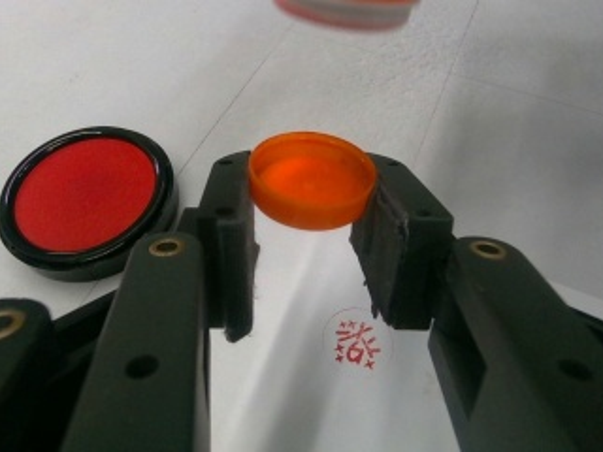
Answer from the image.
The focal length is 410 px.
In this photo, of the point at 549,294 and the point at 296,234, the one closer to the camera is the point at 549,294.
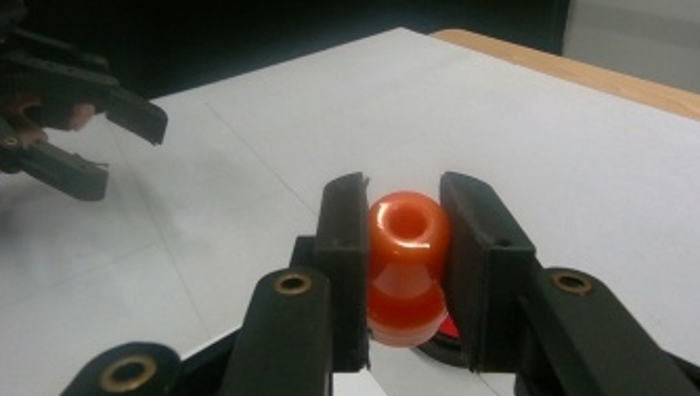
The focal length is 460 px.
In this photo, of the point at 288,244 and the glossy orange knob-shaped stamp handle at 403,262, the one closer to the camera is the glossy orange knob-shaped stamp handle at 403,262.
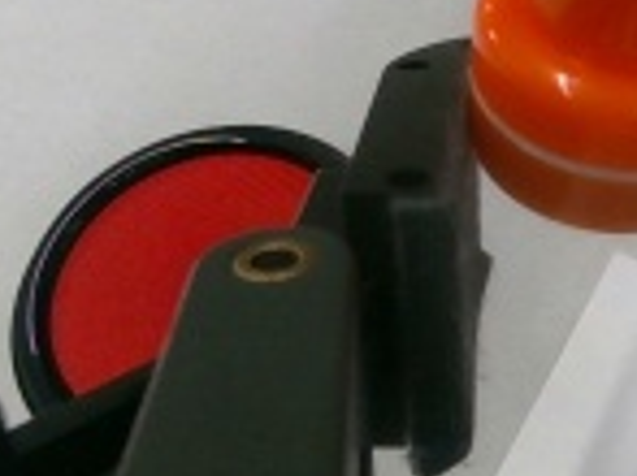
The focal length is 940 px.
In this photo, of the point at 279,408 and the point at 457,175, the one closer to the camera is the point at 279,408.
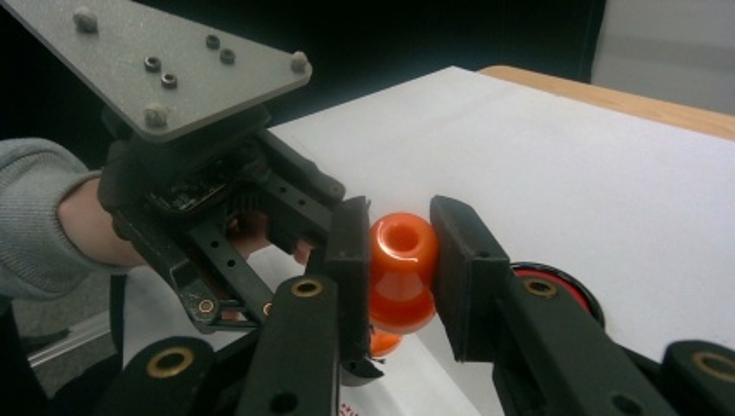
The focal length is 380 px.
In this photo, of the orange stamp handle at 403,276 and the point at 619,221, the one closer to the camera is the orange stamp handle at 403,276.
